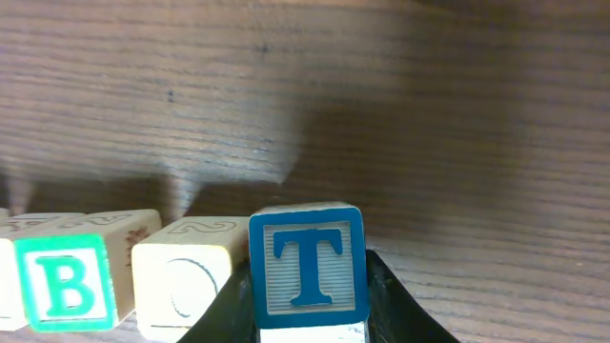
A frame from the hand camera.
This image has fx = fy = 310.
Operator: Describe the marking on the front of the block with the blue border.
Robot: It has a blue capital letter T on a white background.
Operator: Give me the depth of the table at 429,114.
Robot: 10.5 centimetres
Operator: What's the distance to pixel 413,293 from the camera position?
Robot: 11.3 centimetres
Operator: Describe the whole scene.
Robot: Several small blocks sit in a row along the lower left of a brown wooden surface, including one with a green B and one with a blue T. Dark gripper fingers reach in from the bottom around the T block. The rest of the surface is mostly bare and partly in shadow.
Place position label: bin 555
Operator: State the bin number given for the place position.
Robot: The place position is bin 555.
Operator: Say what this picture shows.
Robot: Dark gripper fingers are around a letter block, next to a row of other small blocks on a wooden surface.
